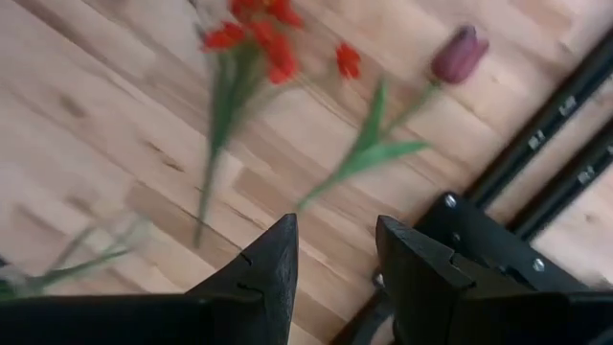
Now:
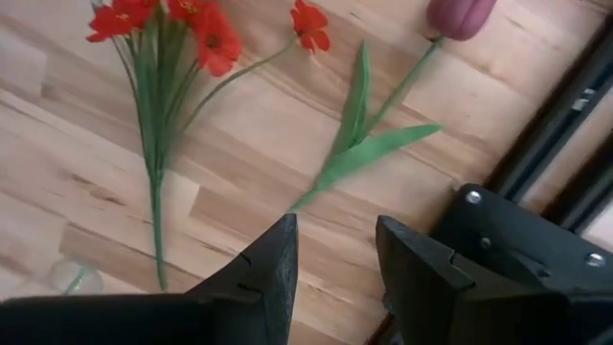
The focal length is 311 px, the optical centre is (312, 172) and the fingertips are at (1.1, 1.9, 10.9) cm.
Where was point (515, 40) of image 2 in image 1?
[493, 91]
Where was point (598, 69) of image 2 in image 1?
[548, 119]
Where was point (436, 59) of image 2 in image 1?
[435, 96]
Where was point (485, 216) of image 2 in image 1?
[458, 217]
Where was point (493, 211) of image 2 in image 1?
[465, 215]
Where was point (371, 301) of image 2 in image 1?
[363, 280]
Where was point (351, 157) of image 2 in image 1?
[361, 159]
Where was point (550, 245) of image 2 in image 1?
[505, 249]
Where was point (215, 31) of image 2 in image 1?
[280, 55]
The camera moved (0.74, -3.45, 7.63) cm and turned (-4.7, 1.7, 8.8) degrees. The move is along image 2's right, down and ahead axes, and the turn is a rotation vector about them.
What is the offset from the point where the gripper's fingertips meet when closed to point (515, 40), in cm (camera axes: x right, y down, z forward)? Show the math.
Same point in image 1: (493, 91)
Lens distortion: small
Without the rotation = (493, 91) rotated by (4.7, -1.7, -8.8) degrees = (469, 38)
Parallax in x = 469 - 515 = -46 px
Pixels from centre = 469 - 312 = 157 px
Depth = (focal length · move right - pixels from centre · move ahead) / parallax = (311 · 0.74 - 157 · 7.63) / (-46) = (230.14 - 1197.91) / (-46) = -967.77 / (-46) = 21.0 cm
Right of the camera ≈ 13.9 cm
Down from the camera ≈ -9.1 cm
Offset = (right, down, depth) - fingertips = (13.9, -9.1, 21.0) - (1.1, 1.9, 10.9) = (12.8, -11.0, 10.1) cm
Between the fingers? no
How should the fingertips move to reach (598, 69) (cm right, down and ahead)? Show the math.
Same point in image 1: (548, 119)
Lens distortion: small
Without the rotation = (548, 119) rotated by (4.7, -1.7, -8.8) degrees = (526, 59)
Parallax in x = 526 - 598 = -72 px
Pixels from centre = 526 - 312 = 214 px
Depth = (focal length · move right - pixels from centre · move ahead) / parallax = (311 · 0.74 - 214 · 7.63) / (-72) = (230.14 - 1632.82) / (-72) = -1402.68 / (-72) = 19.5 cm
Right of the camera ≈ 18.2 cm
Down from the camera ≈ -6.5 cm
Offset = (right, down, depth) - fingertips = (18.2, -6.5, 19.5) - (1.1, 1.9, 10.9) = (17.1, -8.4, 8.6) cm
Between the fingers? no
